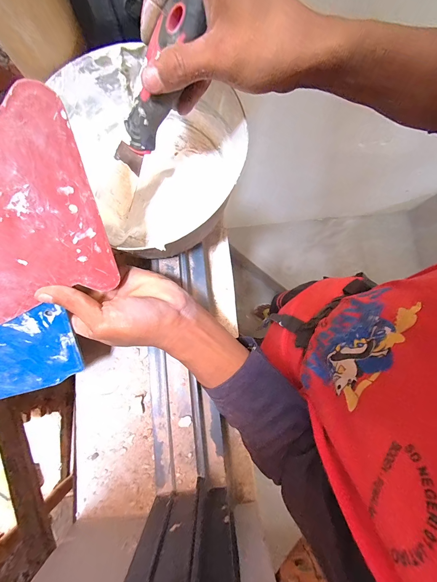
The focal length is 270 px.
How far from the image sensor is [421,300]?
0.243 meters

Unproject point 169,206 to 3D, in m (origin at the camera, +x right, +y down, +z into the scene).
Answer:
(-0.054, -0.092, 0.297)

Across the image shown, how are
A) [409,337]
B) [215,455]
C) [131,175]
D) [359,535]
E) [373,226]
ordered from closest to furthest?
[359,535] → [409,337] → [131,175] → [215,455] → [373,226]

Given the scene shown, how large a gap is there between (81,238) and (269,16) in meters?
0.187

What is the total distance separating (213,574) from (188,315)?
0.628 ft

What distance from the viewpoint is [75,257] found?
208 millimetres

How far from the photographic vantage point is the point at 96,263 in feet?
0.703

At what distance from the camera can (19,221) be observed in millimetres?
186

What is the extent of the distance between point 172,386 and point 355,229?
1215 millimetres

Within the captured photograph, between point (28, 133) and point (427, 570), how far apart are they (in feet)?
1.054

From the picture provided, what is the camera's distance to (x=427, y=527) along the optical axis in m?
0.146

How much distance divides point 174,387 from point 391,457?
19.6cm

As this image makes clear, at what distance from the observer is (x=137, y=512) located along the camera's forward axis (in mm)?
302

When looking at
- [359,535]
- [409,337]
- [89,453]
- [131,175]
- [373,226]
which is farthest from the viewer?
[373,226]

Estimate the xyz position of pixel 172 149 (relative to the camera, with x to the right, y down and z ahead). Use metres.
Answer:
(-0.052, -0.160, 0.308)

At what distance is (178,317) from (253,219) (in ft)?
3.464

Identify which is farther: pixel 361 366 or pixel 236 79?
pixel 361 366

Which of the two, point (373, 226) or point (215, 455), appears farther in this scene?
point (373, 226)

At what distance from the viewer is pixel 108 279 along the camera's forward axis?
223 millimetres

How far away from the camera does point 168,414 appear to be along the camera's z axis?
28.3cm

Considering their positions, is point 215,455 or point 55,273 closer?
point 55,273

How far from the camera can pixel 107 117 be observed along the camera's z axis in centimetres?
29.6

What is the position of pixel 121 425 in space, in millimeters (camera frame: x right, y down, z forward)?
(-114, 158, 320)
